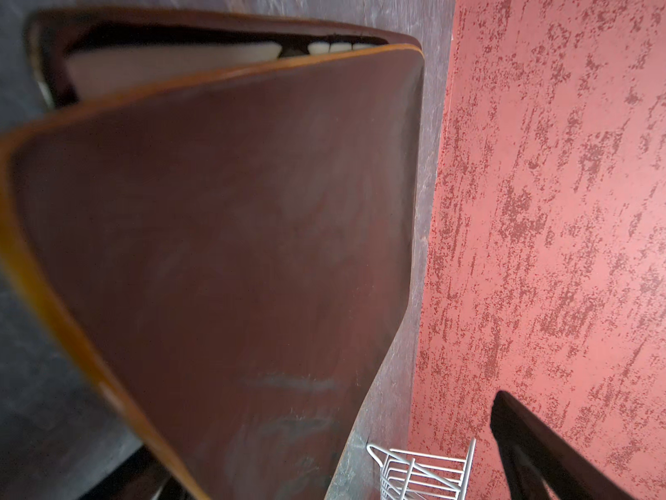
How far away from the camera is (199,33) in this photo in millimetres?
74

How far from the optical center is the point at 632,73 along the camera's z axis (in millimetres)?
254

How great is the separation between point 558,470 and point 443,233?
15.47 inches

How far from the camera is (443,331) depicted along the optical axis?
0.494 metres

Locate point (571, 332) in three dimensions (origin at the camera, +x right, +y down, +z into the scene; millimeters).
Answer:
(333, 107, 368)

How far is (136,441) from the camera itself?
0.340 ft

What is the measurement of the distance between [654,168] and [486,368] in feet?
1.131

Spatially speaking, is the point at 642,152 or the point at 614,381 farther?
the point at 614,381

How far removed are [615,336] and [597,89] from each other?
28.5cm

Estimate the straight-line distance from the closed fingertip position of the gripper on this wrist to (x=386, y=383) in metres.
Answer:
0.312

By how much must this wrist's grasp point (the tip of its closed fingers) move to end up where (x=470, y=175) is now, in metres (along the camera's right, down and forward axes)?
(0.185, -0.147, 0.279)

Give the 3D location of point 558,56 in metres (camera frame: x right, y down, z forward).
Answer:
(0.241, -0.193, 0.280)

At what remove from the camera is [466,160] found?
370 mm

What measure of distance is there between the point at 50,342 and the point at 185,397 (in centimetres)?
3.6

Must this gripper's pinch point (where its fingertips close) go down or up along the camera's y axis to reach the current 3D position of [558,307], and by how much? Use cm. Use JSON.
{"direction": "down", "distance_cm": 2.3}

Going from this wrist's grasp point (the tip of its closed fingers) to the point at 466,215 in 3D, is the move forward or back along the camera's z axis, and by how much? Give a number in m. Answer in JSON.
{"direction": "forward", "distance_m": 0.302}

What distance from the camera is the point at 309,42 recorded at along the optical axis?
98 millimetres

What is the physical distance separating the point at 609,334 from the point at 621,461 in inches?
8.34

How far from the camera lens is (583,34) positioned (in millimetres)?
264

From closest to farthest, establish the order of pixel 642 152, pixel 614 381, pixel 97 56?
1. pixel 97 56
2. pixel 642 152
3. pixel 614 381

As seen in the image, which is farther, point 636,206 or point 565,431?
point 565,431

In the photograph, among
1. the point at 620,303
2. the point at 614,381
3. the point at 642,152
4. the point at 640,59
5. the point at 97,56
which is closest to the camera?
the point at 97,56

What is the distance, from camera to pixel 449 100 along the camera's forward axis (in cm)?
35.5

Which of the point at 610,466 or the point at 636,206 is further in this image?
the point at 610,466

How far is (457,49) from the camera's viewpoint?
0.331 meters

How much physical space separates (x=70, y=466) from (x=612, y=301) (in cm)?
49.1

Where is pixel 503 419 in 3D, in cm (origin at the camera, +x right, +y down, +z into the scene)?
(5.3, 4.9, 8.4)
